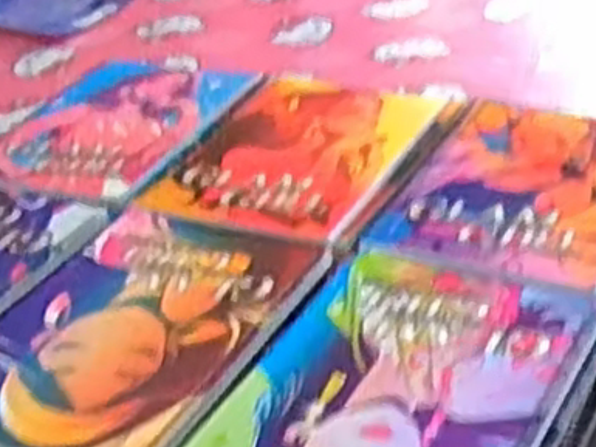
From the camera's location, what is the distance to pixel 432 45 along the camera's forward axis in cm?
112.8

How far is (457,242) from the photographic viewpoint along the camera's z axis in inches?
23.75

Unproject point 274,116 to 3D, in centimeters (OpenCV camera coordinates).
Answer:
(-1.6, -7.8, 76.8)

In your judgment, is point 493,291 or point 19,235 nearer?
point 493,291

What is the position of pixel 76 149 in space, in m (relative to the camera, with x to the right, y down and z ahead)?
(-0.160, -0.053, 0.770)

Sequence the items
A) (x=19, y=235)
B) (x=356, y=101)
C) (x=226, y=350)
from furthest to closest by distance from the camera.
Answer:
(x=356, y=101) → (x=19, y=235) → (x=226, y=350)

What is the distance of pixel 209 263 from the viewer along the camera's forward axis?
0.620 metres

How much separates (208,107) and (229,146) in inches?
2.98

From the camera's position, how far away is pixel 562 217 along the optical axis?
0.608 metres

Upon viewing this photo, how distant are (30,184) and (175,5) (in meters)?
0.673

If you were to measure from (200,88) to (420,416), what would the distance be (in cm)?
43.2

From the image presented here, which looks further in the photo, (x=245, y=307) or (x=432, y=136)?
(x=432, y=136)

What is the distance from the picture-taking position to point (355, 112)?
76.2cm

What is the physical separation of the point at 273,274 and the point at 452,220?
0.114 meters

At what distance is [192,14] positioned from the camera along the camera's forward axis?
132.9cm

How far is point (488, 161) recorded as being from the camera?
2.208 feet

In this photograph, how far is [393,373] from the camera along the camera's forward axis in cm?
51.1

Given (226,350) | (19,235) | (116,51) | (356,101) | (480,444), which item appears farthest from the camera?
(116,51)

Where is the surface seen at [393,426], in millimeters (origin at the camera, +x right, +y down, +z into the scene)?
(45, 95, 481)

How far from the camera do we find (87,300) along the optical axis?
0.602m

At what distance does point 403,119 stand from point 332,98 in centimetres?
6.7

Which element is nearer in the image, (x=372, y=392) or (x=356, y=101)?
(x=372, y=392)
